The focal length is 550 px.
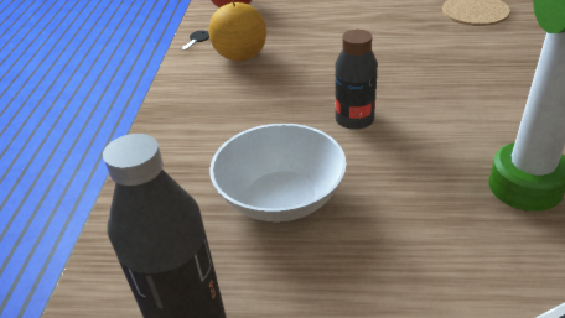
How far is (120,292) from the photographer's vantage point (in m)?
0.45

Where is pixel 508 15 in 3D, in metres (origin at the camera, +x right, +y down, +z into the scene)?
(0.321, -0.202, 0.790)

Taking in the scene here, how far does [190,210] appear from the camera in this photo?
1.084 ft

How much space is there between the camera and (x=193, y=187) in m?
0.55

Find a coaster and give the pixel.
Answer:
(476, 10)

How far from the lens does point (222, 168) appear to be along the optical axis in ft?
1.71

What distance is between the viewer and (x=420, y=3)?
84.2cm

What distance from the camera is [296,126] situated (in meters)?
0.55

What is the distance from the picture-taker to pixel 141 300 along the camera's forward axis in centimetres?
35.2

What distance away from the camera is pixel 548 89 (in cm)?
43.1

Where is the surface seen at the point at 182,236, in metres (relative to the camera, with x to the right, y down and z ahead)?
(-0.059, 0.047, 0.323)

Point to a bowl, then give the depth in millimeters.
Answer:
(278, 171), 553 millimeters

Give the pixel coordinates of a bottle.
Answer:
(164, 253)
